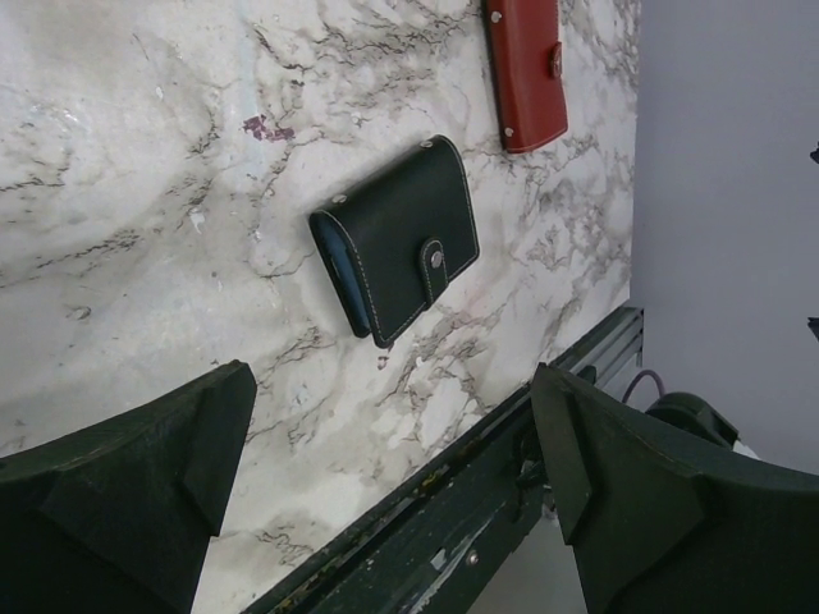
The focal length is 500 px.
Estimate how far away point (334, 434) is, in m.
0.26
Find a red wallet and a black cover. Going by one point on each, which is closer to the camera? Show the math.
Red wallet: at (525, 35), depth ≈ 33.5 cm
Black cover: at (397, 237), depth ≈ 25.0 cm
Comparison: 25.0 < 33.5
Answer: black cover
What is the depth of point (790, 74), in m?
0.57
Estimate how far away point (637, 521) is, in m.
0.09
